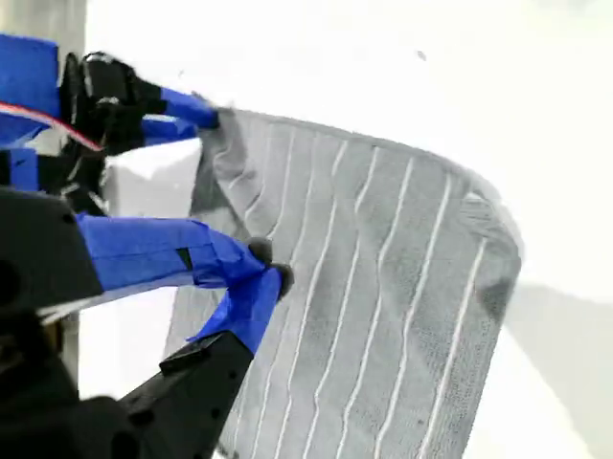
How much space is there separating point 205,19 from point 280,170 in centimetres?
16.7

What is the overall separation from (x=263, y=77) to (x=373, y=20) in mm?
103

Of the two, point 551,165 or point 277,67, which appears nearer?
point 551,165

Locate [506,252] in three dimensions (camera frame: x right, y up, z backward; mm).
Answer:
(91, -11, -202)

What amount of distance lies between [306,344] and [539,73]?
212mm

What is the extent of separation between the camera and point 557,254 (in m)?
0.19

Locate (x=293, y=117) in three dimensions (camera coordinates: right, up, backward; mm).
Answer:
(-11, 78, -301)

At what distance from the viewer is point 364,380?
10.35 inches

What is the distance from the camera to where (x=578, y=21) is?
6.86 inches

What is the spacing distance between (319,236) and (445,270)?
3.67 inches

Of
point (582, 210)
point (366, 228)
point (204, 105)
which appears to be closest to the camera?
point (582, 210)

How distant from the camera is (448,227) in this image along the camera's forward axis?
221 millimetres

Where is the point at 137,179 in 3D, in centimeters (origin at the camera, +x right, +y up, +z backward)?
(-20.1, 5.8, -50.7)

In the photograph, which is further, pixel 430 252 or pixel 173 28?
pixel 173 28

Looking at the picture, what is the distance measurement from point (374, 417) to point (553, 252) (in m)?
0.14

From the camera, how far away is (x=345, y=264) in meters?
0.27

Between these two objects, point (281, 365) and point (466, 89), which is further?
point (281, 365)

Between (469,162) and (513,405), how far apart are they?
0.382ft

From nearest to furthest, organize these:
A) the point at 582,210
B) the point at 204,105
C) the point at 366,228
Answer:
the point at 582,210, the point at 366,228, the point at 204,105

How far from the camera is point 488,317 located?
8.18 inches

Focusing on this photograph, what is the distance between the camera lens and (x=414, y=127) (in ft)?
0.76

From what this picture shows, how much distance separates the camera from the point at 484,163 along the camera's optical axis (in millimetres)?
206

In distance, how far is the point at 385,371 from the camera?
25.1cm
